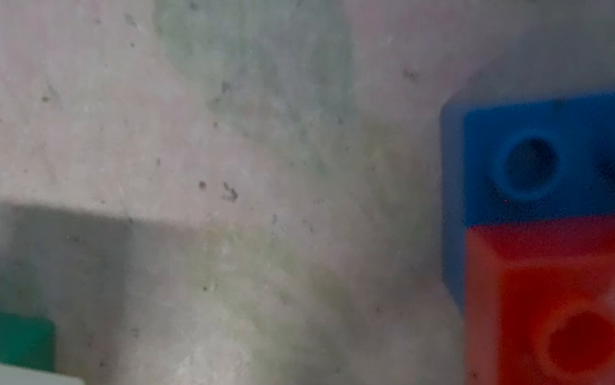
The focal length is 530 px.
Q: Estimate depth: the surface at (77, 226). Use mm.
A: 107
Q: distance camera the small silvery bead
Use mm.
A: not in this picture
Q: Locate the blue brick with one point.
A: (574, 154)
